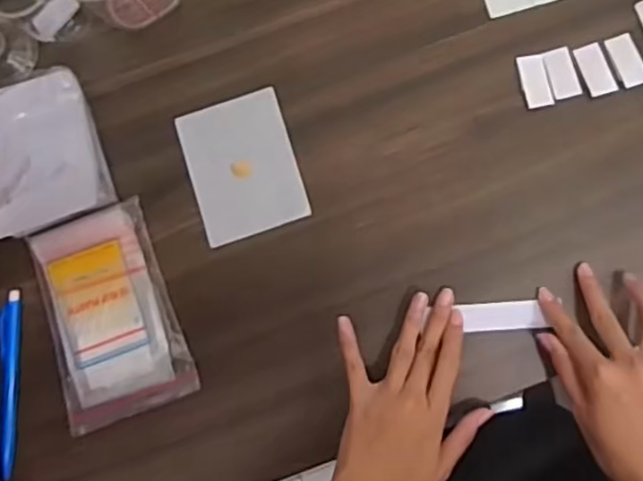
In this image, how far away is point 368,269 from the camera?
1.804ft

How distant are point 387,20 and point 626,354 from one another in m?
0.318

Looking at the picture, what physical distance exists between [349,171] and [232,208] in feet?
0.324

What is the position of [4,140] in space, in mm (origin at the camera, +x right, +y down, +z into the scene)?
(-230, -78, 537)

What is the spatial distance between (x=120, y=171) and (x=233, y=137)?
9.4cm

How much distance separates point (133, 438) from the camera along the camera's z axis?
555 millimetres

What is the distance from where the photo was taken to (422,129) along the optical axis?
0.545 metres

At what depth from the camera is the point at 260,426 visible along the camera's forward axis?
0.557m

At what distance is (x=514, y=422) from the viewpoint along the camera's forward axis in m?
0.525

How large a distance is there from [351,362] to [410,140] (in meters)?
0.180

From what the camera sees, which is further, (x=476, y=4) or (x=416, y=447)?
(x=476, y=4)

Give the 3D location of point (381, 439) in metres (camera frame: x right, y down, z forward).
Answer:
(0.046, 0.134, 0.485)

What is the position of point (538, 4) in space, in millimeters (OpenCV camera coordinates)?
(181, -197, 530)

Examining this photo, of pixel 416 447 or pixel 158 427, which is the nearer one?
pixel 416 447

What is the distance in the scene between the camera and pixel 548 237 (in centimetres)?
52.8

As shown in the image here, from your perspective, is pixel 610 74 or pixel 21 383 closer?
pixel 610 74

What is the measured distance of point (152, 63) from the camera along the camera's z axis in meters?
0.580

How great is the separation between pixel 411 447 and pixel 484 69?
295 millimetres

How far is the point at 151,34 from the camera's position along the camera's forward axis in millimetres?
580

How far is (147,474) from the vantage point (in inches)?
21.75

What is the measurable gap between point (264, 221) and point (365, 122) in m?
0.114
